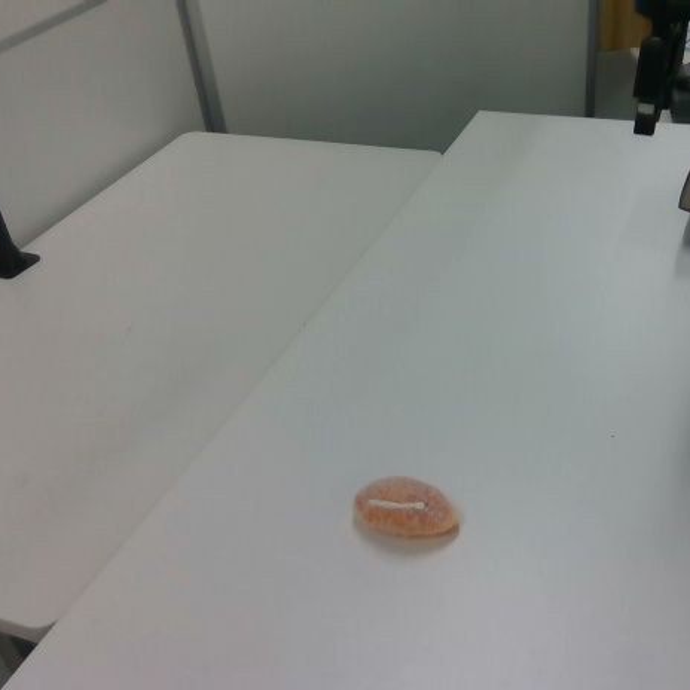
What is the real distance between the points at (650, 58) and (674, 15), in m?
0.050
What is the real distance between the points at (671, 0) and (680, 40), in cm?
4.9
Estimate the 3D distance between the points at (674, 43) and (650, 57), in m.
0.052
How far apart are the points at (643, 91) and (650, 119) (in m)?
0.038
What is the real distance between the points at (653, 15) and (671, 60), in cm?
5.0
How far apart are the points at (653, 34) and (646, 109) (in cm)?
7.4
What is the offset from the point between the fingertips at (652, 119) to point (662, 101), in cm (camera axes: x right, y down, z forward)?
1.9, -2.8, 2.8
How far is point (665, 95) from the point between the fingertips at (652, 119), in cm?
4.6
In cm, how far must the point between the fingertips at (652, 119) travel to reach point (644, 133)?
4.8
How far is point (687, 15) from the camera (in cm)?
92.1
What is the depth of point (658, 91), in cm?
92.9
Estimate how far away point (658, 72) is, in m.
0.920
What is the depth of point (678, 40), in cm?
94.9
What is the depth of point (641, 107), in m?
0.961
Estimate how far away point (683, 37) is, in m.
0.968
